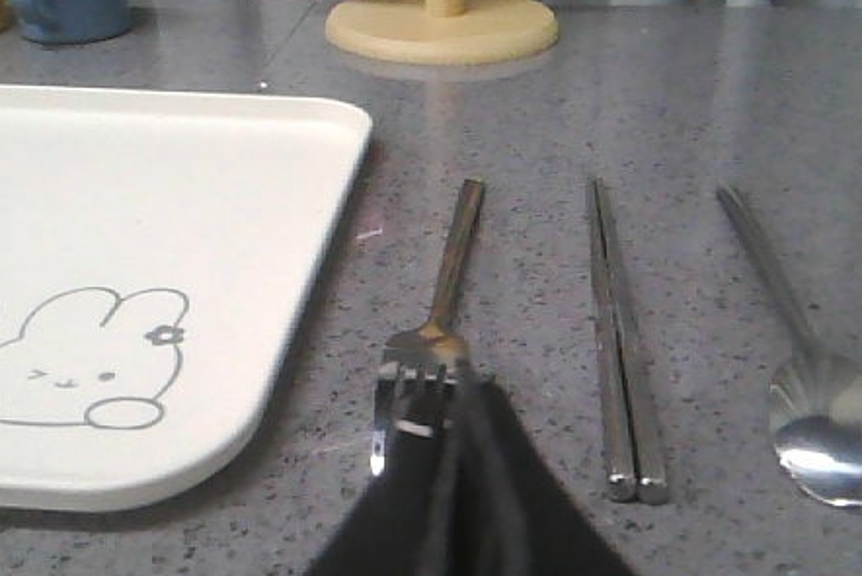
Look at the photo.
Is the fork @ [445, 288] within a radius of 4 inches around the gripper fingertips? Return a boolean.
false
Is the spoon @ [810, 362] still farther away than 10 inches along the line the tool tip is pointing? Return a boolean.
false
Say whether the arm needs to shift left or right to align with the tray @ [41, 245].
left
